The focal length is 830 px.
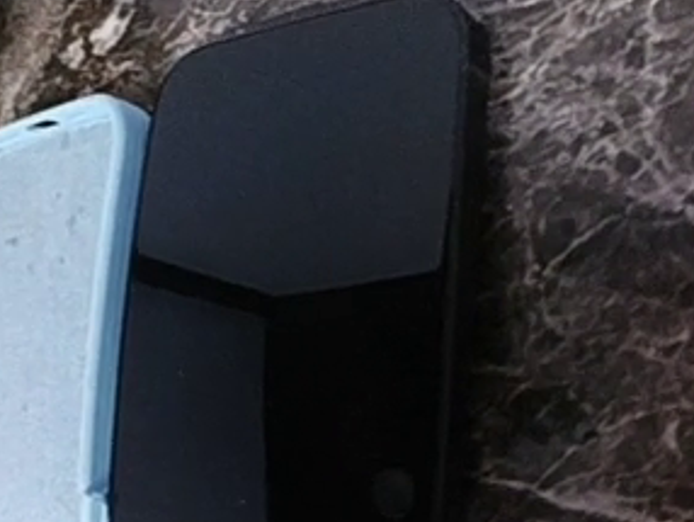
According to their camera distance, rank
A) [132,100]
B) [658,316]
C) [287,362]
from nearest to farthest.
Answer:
[658,316] < [287,362] < [132,100]

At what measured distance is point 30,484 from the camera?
0.571 feet

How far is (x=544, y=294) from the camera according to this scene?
0.115m

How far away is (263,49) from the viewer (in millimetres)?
148

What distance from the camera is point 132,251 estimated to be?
16.0 centimetres

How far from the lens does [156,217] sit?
157 mm

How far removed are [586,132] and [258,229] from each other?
57 mm

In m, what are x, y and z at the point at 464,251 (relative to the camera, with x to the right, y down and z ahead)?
(0.017, -0.001, 0.120)

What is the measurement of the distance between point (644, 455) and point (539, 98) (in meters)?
0.054

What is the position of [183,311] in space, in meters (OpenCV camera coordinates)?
(-0.030, 0.009, 0.148)

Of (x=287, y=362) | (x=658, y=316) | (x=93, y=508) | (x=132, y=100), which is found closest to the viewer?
(x=658, y=316)

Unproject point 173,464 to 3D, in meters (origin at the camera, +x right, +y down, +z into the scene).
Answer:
(-0.031, 0.036, 0.144)

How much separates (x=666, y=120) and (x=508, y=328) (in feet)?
0.123

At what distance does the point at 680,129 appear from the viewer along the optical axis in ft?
0.352

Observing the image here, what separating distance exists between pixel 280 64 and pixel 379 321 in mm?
52

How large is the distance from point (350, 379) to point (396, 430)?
0.037 feet

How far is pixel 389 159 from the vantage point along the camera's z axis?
0.418 ft

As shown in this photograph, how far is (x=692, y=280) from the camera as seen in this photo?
10.3cm

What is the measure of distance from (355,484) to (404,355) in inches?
0.81

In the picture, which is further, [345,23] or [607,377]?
[345,23]

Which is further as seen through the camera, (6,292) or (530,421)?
(6,292)

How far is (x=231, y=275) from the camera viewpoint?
0.467ft
